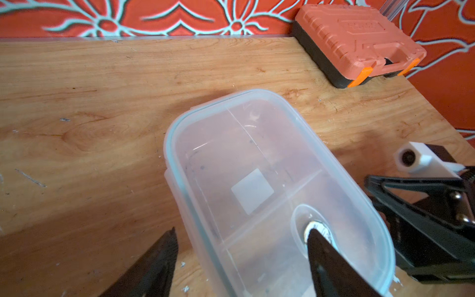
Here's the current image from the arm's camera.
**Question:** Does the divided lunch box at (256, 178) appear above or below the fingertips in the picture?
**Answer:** above

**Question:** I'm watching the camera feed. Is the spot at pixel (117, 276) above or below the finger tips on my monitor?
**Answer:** below

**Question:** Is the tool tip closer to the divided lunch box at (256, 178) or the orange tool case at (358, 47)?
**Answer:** the divided lunch box

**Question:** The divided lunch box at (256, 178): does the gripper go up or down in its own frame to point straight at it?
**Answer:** down

